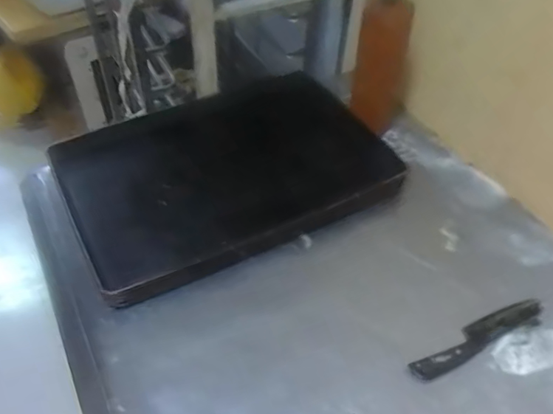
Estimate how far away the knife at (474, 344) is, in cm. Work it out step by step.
Opposite edges: (415, 377), (535, 299)
Real span parallel to the image plane ≈ 21.4 cm
Apparent span = √((535 - 415)² + (377 - 299)²) = 143 px
Focal length ≈ 510 px
Depth = focal length · real span / apparent span = 510 · 21.4 / 143 = 76.3 cm
